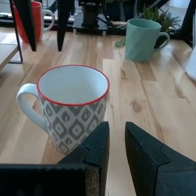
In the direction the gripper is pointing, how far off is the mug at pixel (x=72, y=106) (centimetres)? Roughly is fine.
7 centimetres forward.
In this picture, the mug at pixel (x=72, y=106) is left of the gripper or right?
Left, judging by the image.
